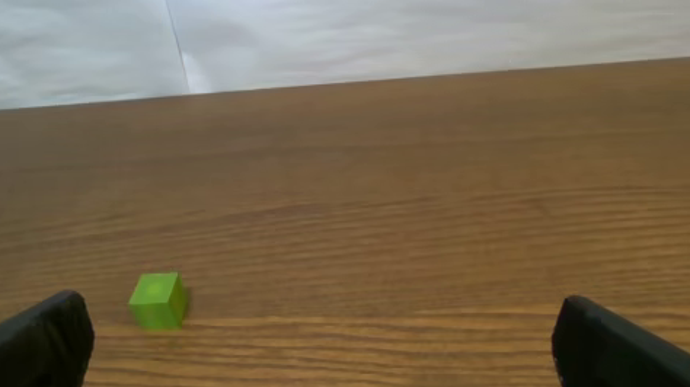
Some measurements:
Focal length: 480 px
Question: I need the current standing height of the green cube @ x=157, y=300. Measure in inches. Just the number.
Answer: 1.1

